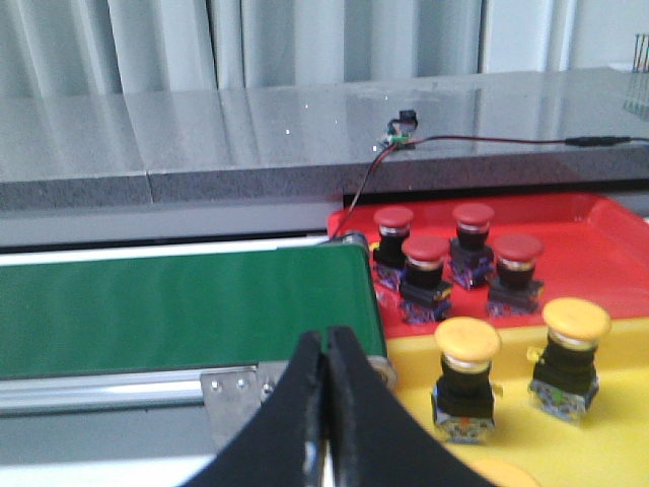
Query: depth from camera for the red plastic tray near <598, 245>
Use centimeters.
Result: 54.9cm
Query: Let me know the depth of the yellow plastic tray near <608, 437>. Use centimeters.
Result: 31.3cm
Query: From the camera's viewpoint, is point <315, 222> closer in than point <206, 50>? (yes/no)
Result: yes
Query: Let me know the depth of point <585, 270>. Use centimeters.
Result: 50.5cm
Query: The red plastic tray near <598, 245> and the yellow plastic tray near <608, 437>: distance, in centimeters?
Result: 28.9cm
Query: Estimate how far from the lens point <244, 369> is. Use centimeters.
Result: 29.3cm
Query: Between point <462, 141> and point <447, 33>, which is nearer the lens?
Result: point <462, 141>
